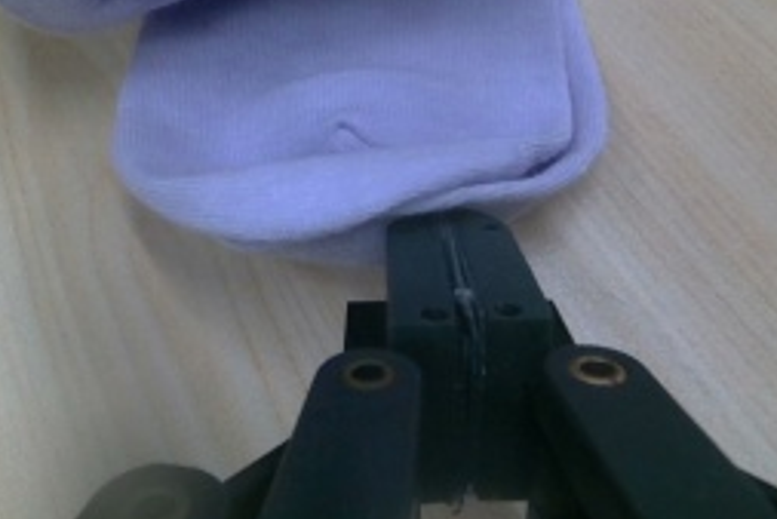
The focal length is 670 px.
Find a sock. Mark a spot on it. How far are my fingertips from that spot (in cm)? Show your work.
Where the fingertips would meet: pixel (435, 265), depth ≈ 11.2 cm
Sock: pixel (363, 90), depth ≈ 10.9 cm
Ahead = object depth - fingertip depth = 10.9 - 11.2 = -0.3 cm
Right of the fingertips ≈ -1.2 cm
Down from the fingertips ≈ -2.9 cm
Distance = √(ahead² + right² + down²) = √((-0.3)² + (-1.2)² + (-2.9)²) = 3.2 cm
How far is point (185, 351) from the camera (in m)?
0.113
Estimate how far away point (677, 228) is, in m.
0.115
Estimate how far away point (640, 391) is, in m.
0.065
